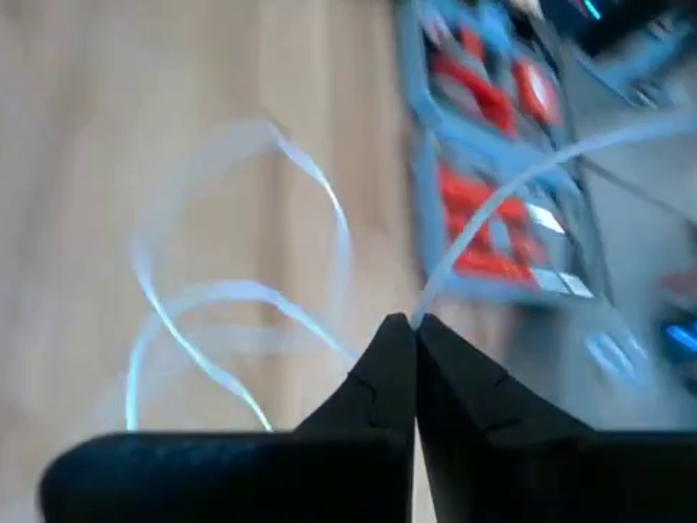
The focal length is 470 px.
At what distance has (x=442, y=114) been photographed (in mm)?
348

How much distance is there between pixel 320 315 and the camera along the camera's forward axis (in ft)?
0.84

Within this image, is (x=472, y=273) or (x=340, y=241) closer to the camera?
(x=340, y=241)

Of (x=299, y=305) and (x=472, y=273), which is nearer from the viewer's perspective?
(x=299, y=305)

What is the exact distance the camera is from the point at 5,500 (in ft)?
0.54

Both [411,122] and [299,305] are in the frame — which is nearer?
[299,305]

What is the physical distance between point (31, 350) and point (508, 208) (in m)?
0.31

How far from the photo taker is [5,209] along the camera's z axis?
192 millimetres

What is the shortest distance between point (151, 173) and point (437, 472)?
0.20 meters

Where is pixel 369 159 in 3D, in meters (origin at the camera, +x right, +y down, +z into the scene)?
(0.015, -0.069, 0.316)

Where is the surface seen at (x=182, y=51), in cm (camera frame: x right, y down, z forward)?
(-9.2, -11.6, 26.1)

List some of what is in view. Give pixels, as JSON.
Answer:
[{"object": "white cord", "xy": [431, 284]}]

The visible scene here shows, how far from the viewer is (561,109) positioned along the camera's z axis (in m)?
0.46

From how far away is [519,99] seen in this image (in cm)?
41.8

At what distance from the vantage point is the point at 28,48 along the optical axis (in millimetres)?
216

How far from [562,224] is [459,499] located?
1.213 ft

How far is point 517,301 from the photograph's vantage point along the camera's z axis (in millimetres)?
325

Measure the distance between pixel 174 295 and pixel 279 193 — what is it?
8.3cm
